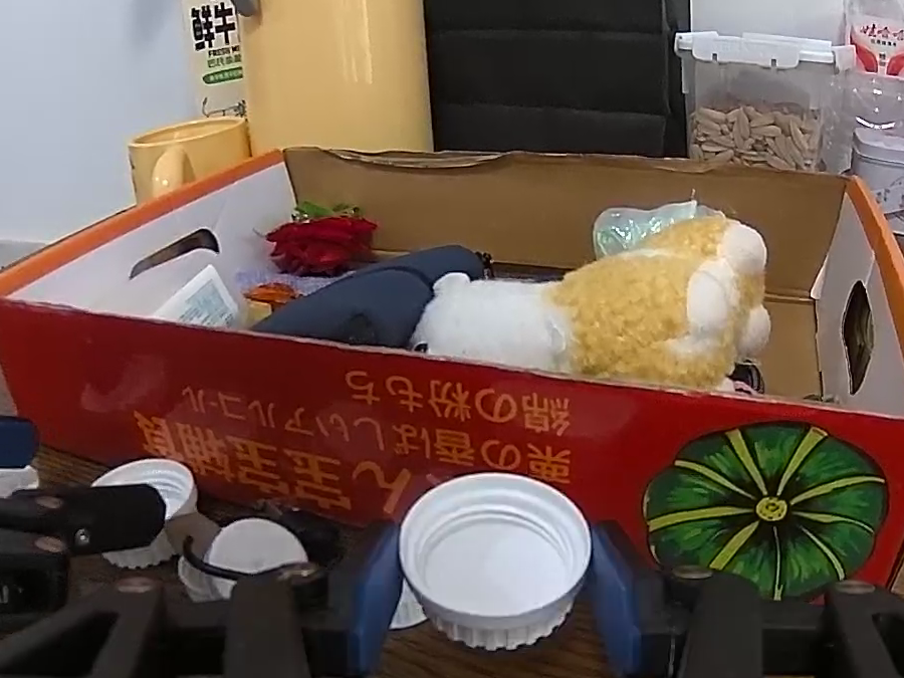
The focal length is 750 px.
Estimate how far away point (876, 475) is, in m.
0.154
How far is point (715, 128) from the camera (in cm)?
50.8
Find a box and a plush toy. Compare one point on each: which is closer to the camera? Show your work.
Box: pixel (804, 486), depth ≈ 16.2 cm
Plush toy: pixel (670, 309), depth ≈ 20.9 cm
Depths: 16.2 < 20.9
Answer: box
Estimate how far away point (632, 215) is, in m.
0.332
